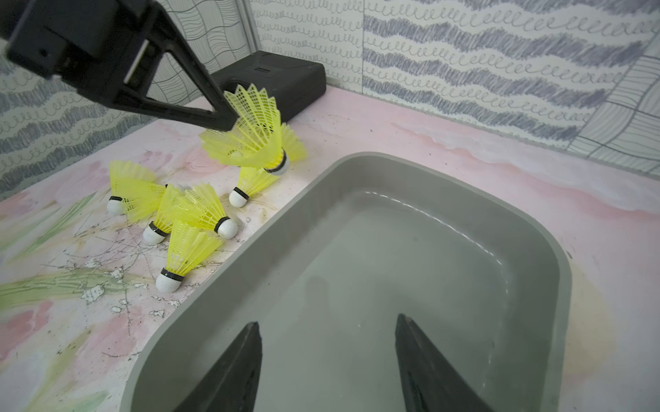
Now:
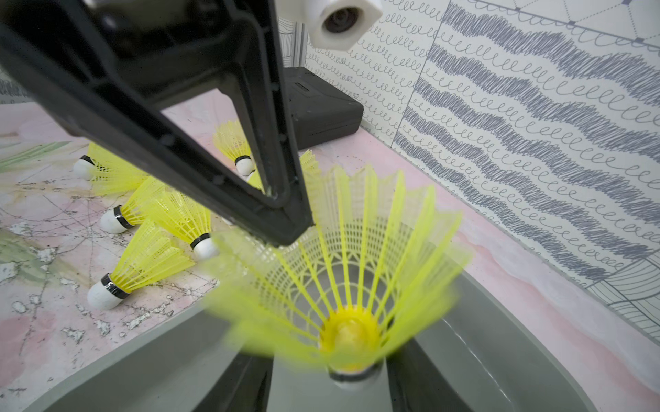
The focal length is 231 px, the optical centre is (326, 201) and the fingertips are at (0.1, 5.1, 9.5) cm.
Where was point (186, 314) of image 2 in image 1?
[235, 256]
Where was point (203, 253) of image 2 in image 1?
[226, 233]
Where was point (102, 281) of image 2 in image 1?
[162, 272]
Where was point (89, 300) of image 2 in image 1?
[159, 288]
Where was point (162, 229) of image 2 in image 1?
[189, 224]
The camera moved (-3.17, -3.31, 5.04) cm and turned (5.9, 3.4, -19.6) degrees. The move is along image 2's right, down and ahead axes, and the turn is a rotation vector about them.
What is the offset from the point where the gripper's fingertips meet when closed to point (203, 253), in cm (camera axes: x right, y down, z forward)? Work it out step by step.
Same point in image 1: (226, 233)
Lens distortion: small
Corrected for the turn = (226, 233) rotated by (-5.9, -3.4, 19.6) degrees = (199, 219)
Disparity in y = 219 - 253 = -34 px
Pixels from centre = 219 - 201 = 18 px
Depth = (focal length * move down - pixels from centre * move ahead) / disparity = (231 * (-3.31) - 18 * 5.04) / (-34) = (-764.61 - 90.72) / (-34) = -855.33 / (-34) = 25.2 cm
Right of the camera ≈ -13.5 cm
Down from the camera ≈ 5.3 cm
Offset = (right, down, depth) - fingertips = (-13.5, 5.3, 25.2) - (0.1, 5.1, 9.5) = (-13.6, 0.2, 15.7) cm
Would closing now pinch that exact spot? no
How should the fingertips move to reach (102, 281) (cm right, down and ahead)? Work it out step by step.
Same point in image 1: (162, 272)
Lens distortion: small
Corrected for the turn = (162, 272) rotated by (-5.9, -3.4, 19.6) degrees = (116, 236)
Disparity in y = 236 - 281 = -45 px
Pixels from centre = 236 - 201 = 35 px
Depth = (focal length * move down - pixels from centre * move ahead) / disparity = (231 * (-3.31) - 35 * 5.04) / (-45) = (-764.61 - 176.4) / (-45) = -941.01 / (-45) = 20.9 cm
Right of the camera ≈ -20.3 cm
Down from the camera ≈ 6.7 cm
Offset = (right, down, depth) - fingertips = (-20.3, 6.7, 20.9) - (0.1, 5.1, 9.5) = (-20.4, 1.6, 11.4) cm
Would closing now pinch that exact spot? no
